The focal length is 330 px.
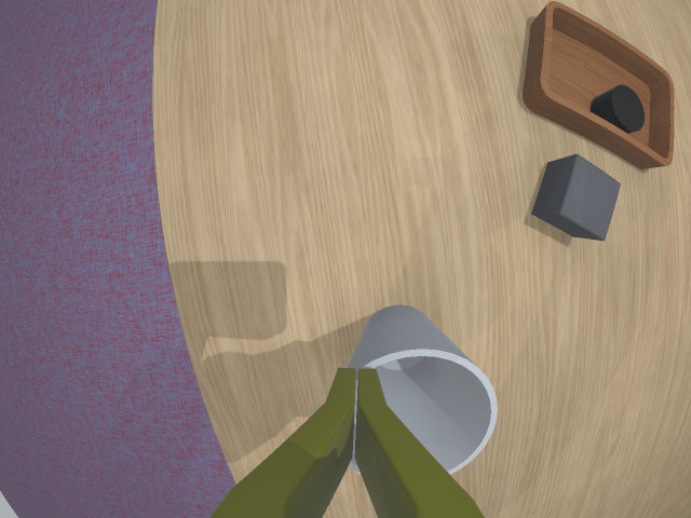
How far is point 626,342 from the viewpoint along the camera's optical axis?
215 millimetres

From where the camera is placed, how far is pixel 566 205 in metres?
0.168

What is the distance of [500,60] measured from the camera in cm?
19.8

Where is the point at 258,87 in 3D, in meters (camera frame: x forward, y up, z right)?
(0.216, 0.126, -0.064)

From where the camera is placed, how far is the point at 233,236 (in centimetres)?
23.1

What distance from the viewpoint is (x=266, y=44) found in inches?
8.31

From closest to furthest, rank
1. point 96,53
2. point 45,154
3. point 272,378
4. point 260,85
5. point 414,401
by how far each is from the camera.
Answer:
point 414,401 < point 260,85 < point 272,378 < point 96,53 < point 45,154

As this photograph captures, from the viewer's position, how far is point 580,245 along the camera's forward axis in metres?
0.210

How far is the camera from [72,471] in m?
1.177

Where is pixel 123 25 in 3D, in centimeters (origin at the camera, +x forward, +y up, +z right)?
(84.2, 90.1, -85.5)

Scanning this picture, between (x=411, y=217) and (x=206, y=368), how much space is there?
202 mm

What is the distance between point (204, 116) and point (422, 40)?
0.174 meters

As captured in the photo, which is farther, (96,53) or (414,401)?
(96,53)

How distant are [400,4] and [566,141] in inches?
6.47

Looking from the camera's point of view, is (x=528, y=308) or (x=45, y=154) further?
(x=45, y=154)

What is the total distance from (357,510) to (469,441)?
20.7cm

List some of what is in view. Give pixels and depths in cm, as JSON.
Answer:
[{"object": "cup", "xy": [428, 385], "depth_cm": 19.7}, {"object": "cube", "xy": [577, 198], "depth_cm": 16.7}, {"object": "tray", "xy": [592, 73], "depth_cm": 18.7}, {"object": "cap", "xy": [620, 108], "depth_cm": 16.3}]

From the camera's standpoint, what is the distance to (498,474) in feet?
0.787
